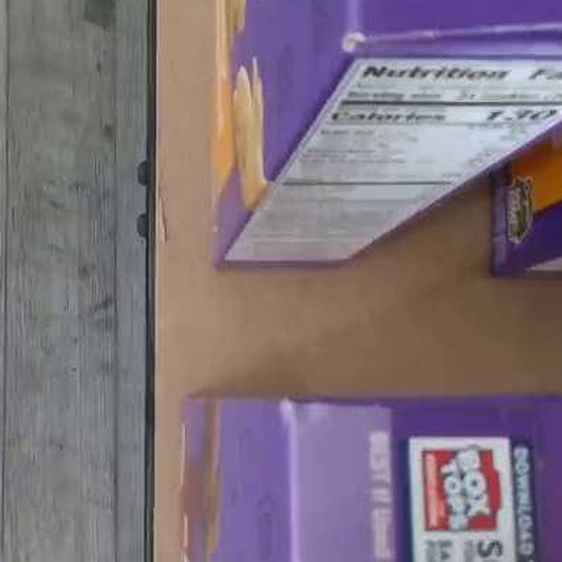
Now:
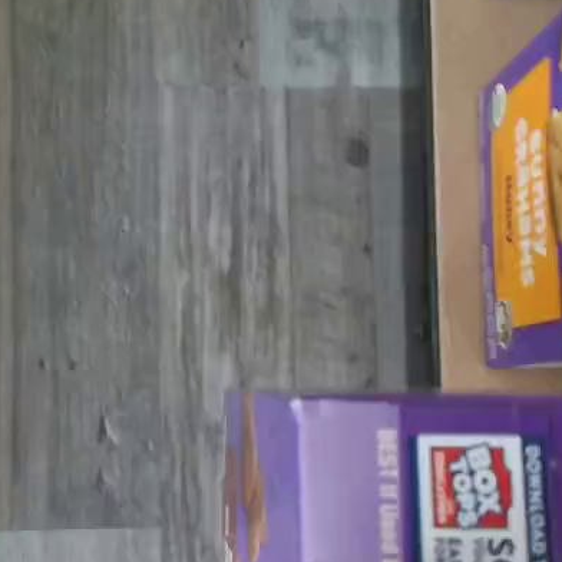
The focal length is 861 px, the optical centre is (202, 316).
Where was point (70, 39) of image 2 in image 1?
out of view
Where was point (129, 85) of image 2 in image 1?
out of view
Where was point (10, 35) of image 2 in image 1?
out of view
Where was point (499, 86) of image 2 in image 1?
out of view
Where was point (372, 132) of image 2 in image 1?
out of view
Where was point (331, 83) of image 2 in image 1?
out of view
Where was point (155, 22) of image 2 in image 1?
out of view
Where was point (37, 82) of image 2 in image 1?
out of view
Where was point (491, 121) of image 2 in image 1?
out of view
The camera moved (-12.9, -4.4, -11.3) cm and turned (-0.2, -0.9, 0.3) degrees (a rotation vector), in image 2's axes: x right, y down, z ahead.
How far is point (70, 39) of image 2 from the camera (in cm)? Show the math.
Same point in image 1: out of view, so can't triangulate
Depth ~ 49.3 cm
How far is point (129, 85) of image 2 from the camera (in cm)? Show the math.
Same point in image 1: out of view, so can't triangulate
Depth ~ 49.2 cm
